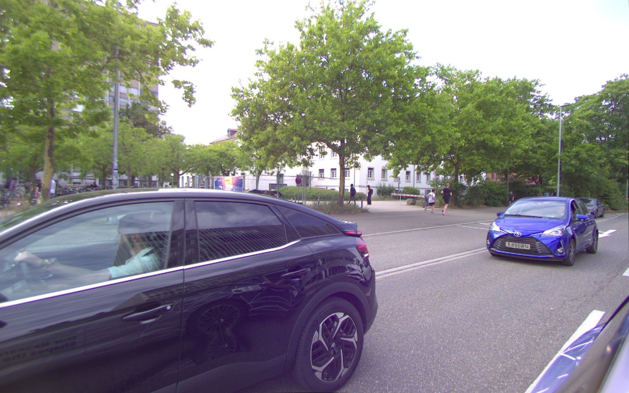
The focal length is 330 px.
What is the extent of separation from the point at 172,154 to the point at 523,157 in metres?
33.4

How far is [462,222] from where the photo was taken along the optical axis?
1556 centimetres

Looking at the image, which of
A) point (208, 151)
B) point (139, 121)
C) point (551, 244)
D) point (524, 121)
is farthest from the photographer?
point (139, 121)

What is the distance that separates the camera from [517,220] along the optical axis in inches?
301

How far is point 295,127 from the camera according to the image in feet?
48.6

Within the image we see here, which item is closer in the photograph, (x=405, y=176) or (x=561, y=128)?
(x=561, y=128)

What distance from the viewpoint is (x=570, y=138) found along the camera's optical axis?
26.9 metres

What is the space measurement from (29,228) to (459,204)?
95.3 ft

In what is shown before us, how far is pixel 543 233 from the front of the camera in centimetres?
708

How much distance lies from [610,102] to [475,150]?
31.0 m

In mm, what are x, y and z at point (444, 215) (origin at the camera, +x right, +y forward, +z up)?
(7769, 18831, -1266)

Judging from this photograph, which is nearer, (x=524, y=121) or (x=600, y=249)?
(x=600, y=249)

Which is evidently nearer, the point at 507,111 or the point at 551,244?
the point at 551,244

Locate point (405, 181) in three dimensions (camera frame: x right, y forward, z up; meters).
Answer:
(14.11, 48.29, 1.63)

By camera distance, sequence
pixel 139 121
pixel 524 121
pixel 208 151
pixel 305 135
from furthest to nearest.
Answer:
pixel 139 121
pixel 208 151
pixel 524 121
pixel 305 135

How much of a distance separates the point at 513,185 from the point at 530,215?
33.5 m

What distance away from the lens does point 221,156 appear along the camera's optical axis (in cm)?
3286

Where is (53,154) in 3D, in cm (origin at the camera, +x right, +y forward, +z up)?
(-885, 1120, 127)

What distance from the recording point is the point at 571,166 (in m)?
25.9

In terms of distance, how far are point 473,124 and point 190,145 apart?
25082 millimetres

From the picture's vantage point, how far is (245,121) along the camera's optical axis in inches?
639

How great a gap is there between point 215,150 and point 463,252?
2888 centimetres

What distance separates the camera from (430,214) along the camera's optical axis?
64.0 feet
